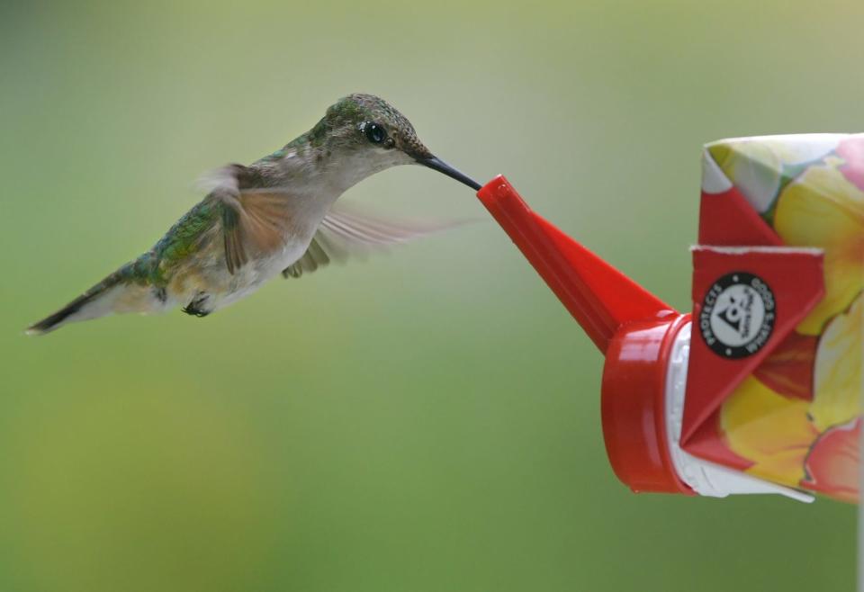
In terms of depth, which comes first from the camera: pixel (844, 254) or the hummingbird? Pixel (844, 254)
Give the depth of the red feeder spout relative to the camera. About 255 mm
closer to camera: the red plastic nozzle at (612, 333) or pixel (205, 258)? The red plastic nozzle at (612, 333)
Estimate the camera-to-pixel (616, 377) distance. About 244 mm
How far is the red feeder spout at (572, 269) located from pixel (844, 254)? About 52 mm
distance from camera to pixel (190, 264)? About 303 mm
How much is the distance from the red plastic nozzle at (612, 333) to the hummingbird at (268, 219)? About 71 mm
